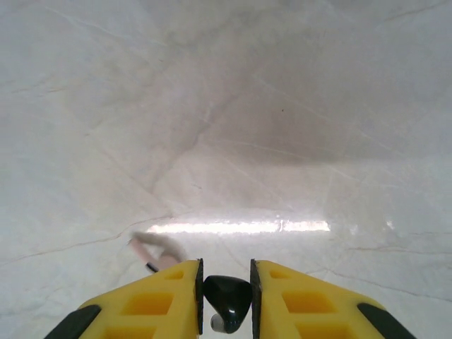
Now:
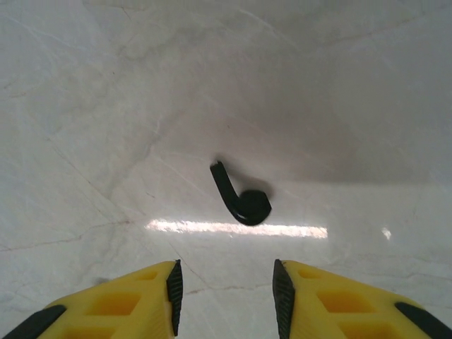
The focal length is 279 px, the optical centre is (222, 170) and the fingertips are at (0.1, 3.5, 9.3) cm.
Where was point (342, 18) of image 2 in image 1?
out of view
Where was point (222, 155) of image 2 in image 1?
[275, 140]
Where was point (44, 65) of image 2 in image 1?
[86, 56]
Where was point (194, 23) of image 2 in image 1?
[249, 5]
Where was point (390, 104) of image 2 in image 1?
out of view
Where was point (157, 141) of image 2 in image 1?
[206, 129]
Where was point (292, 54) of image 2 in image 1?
[351, 32]
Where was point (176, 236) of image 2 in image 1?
[223, 227]
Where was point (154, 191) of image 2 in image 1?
[201, 182]
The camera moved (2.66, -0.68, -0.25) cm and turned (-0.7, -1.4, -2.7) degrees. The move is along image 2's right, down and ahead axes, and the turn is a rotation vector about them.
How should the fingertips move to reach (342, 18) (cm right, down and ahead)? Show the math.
In image 1: out of view, so can't triangulate
Depth by eye ≈ 9.4 cm
Right of the camera = (x − centre x) × depth / focal length = (342 − 222) × 9.4 / 279 = 4.0 cm
Down from the camera = (y − centre y) × depth / focal length = (18 − 170) × 9.4 / 279 = -5.1 cm
Offset = (right, down, depth) − fingertips = (4.0, -5.1, 9.4) − (0.1, 3.5, 9.3) = (3.9, -8.6, 0.1) cm
Between the fingers? no
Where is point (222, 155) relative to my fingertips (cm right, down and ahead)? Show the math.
In image 1: (275, 140)
Lens distortion: small
With the camera's turn undone = (275, 140) rotated by (0.7, 1.4, 2.7) degrees = (284, 139)
Disparity in x = 284 − 222 = 62 px
Pixels from centre = 284 − 222 = 62 px
Depth = (focal length × move right − pixels from centre × move ahead) / disparity = (279 × 2.66 − 62 × (-0.25)) / 62 = (742.14 − (-15.5)) / 62 = 757.64 / 62 = 12.2 cm
Right of the camera = (x − centre x) × depth / focal length = (222 − 222) × 12.2 / 279 = 0.0 cm
Down from the camera = (y − centre y) × depth / focal length = (155 − 170) × 12.2 / 279 = -0.7 cm
Offset = (right, down, depth) − fingertips = (0.0, -0.7, 12.2) − (0.1, 3.5, 9.3) = (-0.1, -4.2, 2.9) cm
Between the fingers? no
